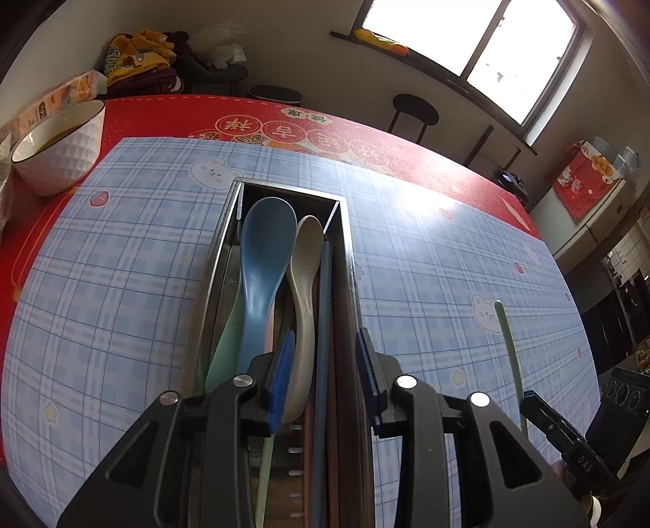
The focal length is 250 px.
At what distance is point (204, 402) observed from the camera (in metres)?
0.070

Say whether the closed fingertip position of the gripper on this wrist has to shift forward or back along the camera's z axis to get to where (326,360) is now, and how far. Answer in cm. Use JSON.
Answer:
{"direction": "forward", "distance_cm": 2.9}

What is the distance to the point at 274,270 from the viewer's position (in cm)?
15.7

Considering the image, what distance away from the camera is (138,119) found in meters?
0.271

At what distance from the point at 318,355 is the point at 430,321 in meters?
0.116

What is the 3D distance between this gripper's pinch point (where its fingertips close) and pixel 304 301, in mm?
37

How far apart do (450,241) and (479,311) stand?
10.6 cm

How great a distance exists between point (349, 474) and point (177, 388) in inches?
4.46

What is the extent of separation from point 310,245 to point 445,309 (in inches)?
5.91

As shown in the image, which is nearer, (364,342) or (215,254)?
(364,342)

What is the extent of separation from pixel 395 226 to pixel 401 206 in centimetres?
4.7

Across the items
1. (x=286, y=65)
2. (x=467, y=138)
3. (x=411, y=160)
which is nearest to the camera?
(x=411, y=160)

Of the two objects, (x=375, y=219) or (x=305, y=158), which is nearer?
(x=375, y=219)

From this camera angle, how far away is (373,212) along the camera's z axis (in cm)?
28.1

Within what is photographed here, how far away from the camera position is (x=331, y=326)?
16.8 centimetres

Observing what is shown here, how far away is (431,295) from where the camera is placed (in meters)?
0.234

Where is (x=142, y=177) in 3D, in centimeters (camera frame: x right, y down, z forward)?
(-19.7, -10.1, 20.7)

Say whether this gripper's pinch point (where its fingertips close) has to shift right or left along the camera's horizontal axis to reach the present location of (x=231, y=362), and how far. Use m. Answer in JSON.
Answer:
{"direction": "left", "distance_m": 0.051}

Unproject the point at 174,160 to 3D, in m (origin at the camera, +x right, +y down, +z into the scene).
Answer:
(-0.175, -0.129, 0.236)

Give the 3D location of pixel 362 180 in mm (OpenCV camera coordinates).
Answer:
(53, -120, 317)

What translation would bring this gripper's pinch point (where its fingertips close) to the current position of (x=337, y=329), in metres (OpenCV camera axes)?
(0.010, 0.004, 0.030)

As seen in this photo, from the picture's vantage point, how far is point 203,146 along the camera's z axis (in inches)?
10.47

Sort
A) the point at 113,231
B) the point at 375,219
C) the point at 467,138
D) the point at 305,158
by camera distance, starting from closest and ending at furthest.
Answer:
1. the point at 113,231
2. the point at 375,219
3. the point at 305,158
4. the point at 467,138

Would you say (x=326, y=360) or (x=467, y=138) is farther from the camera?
(x=467, y=138)

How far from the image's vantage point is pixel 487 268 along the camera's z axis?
30.2 centimetres

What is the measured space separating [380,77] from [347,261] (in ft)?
3.855

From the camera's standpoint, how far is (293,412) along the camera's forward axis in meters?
0.132
